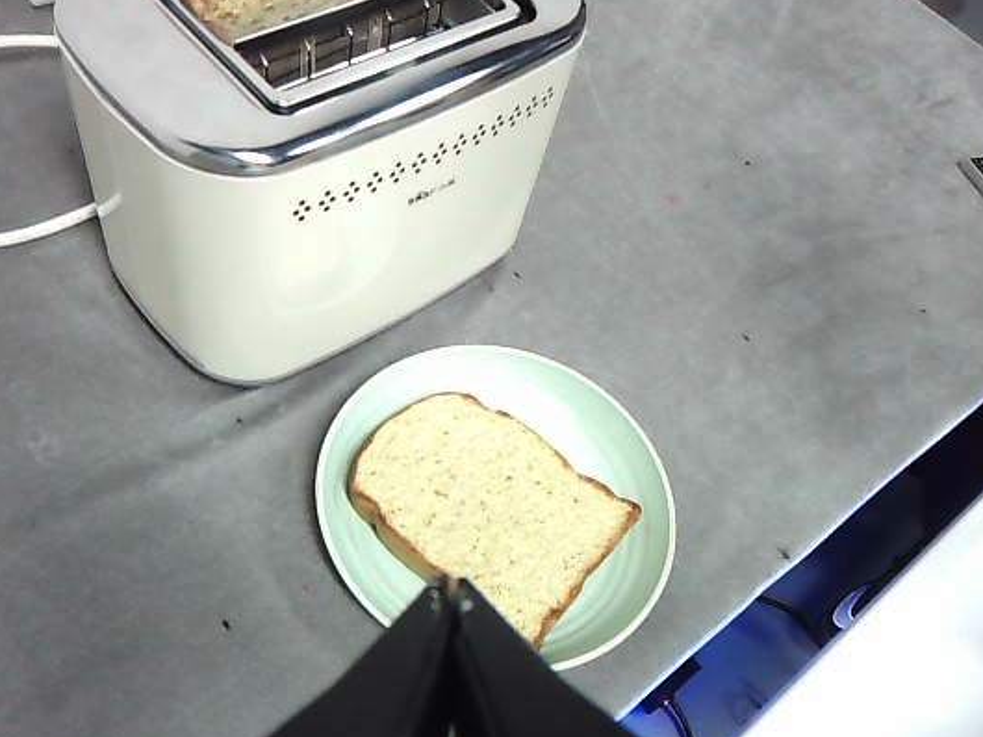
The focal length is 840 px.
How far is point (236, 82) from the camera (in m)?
0.366
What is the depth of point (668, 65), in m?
0.733
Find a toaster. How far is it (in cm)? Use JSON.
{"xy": [323, 231], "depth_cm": 39.8}
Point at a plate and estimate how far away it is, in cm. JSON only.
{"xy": [401, 377], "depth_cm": 50.0}
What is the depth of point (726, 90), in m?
0.728
